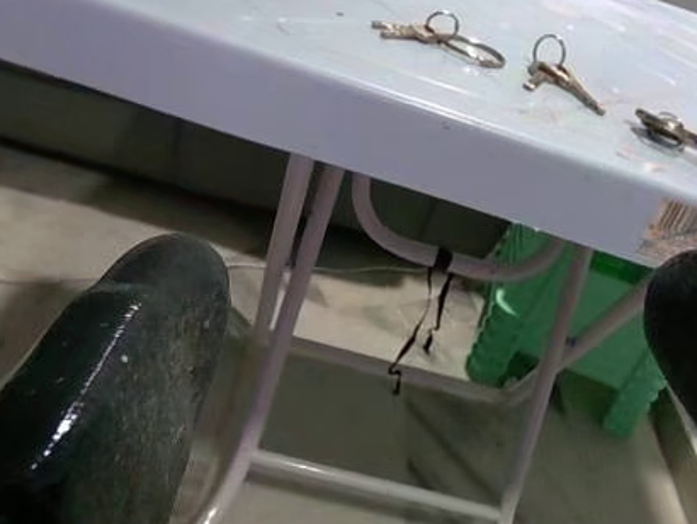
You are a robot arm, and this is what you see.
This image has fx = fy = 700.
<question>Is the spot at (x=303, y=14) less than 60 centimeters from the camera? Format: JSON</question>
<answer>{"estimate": true}</answer>
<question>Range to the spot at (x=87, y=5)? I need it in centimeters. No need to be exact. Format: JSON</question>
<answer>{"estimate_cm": 30}</answer>
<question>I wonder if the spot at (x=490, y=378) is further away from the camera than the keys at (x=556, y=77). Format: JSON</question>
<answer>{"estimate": true}</answer>
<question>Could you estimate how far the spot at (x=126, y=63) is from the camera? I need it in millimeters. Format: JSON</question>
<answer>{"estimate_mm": 312}</answer>
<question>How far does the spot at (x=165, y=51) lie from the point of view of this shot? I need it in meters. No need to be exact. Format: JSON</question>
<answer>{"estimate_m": 0.31}</answer>
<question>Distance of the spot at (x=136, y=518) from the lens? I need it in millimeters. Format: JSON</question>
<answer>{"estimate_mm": 75}</answer>
